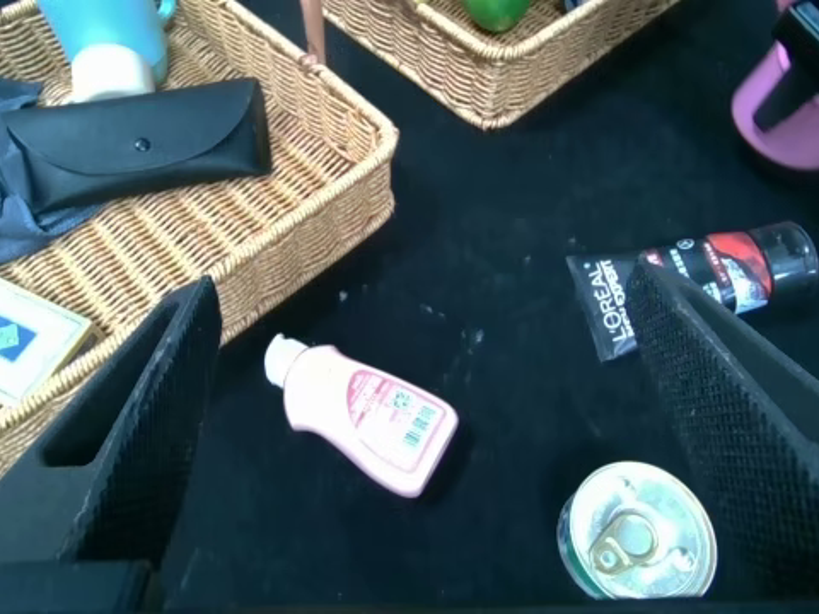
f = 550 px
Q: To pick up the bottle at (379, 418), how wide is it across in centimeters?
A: 4.4
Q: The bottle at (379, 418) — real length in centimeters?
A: 10.9
